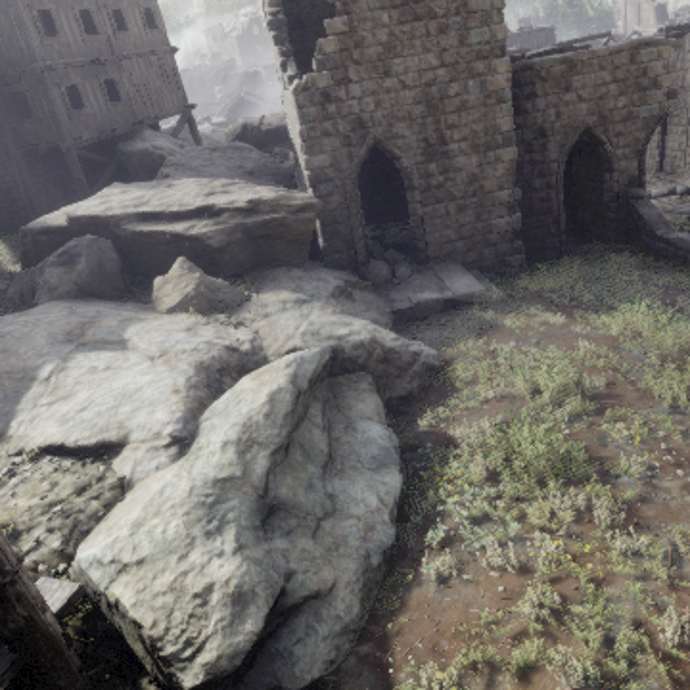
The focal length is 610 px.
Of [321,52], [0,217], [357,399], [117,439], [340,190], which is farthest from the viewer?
[0,217]

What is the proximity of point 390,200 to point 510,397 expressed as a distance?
12943 millimetres

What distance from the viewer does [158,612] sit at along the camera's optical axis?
22.0 feet

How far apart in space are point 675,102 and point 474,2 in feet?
25.8

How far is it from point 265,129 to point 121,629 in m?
29.2

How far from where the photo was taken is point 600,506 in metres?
8.63

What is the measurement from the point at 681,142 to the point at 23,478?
3201 cm

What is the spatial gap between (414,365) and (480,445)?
308cm

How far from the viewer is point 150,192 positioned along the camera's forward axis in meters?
16.8

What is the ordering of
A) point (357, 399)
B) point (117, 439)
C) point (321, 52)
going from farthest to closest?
point (321, 52), point (357, 399), point (117, 439)

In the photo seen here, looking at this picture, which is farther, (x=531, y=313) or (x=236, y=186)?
(x=236, y=186)

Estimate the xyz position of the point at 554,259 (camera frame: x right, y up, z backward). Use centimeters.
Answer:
(660, 274, -1878)

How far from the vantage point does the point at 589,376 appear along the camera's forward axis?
12.0 meters

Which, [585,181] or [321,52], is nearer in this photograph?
[321,52]

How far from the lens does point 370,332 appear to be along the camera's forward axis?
496 inches

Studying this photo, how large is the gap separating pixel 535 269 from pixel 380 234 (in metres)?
5.02

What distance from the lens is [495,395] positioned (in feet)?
38.9

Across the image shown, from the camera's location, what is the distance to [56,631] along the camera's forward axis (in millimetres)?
6330

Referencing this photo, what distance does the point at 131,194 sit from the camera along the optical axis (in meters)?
17.0

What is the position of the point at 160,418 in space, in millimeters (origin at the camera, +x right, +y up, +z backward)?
(-2652, -998, -9196)

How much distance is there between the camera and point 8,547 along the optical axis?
19.3 feet

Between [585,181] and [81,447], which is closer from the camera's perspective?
[81,447]

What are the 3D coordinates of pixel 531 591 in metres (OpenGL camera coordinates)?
(2.16, -2.76, -7.42)
